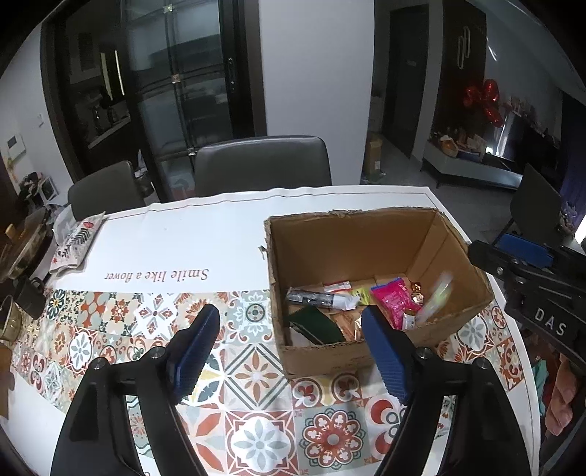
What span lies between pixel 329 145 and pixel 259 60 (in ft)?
2.138

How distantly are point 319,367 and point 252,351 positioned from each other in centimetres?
12.2

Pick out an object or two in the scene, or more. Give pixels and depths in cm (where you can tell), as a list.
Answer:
- floral pouch [75, 242]
- open cardboard box [385, 238]: 28.7 cm
- pink packet [394, 298]: 29.6 cm

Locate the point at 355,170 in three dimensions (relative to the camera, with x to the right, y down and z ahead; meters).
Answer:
(0.430, -0.520, 1.373)

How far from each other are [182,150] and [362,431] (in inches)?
62.96

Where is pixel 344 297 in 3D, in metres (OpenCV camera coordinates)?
(0.075, 0.066, 0.302)

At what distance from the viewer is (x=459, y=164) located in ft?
5.521

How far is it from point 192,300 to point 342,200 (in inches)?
15.67

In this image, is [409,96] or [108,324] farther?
[409,96]

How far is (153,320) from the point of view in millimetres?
321

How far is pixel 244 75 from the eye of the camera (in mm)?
936

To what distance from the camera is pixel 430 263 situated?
290 mm

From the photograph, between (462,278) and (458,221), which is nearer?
(462,278)

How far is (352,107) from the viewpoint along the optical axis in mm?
1057

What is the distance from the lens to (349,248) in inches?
11.57

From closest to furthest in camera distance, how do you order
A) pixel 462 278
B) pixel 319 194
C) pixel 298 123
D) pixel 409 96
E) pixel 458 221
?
pixel 462 278, pixel 319 194, pixel 298 123, pixel 458 221, pixel 409 96

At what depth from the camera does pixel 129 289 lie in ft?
1.195

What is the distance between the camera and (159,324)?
316 millimetres
